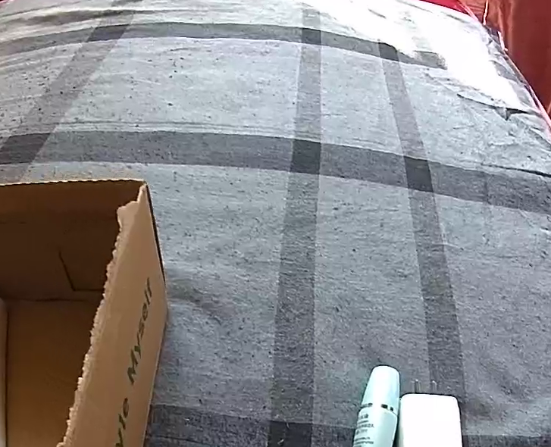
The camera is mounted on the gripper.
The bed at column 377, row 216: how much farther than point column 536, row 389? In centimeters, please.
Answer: about 11.1 centimetres
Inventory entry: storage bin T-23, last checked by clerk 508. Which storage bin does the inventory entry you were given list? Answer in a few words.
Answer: Storage bin T-23
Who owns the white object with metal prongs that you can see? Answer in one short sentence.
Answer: I can't tell from the photo who owns it.
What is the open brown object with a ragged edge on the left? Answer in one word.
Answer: Box
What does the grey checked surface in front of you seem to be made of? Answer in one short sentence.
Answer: It seems to be made of woven fabric.
